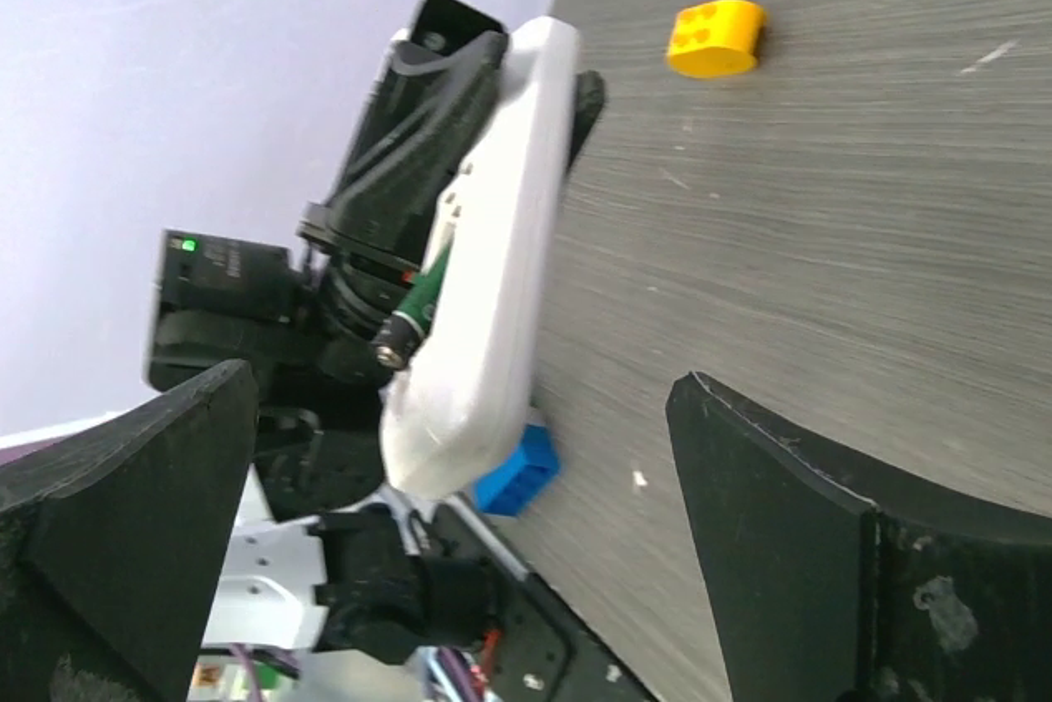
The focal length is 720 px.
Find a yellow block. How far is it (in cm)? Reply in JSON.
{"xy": [715, 39], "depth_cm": 44.6}
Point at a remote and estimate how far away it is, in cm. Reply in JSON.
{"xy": [506, 271], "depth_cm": 15.0}
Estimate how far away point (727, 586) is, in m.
0.117
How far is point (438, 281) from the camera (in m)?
0.175
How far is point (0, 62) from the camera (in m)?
0.576
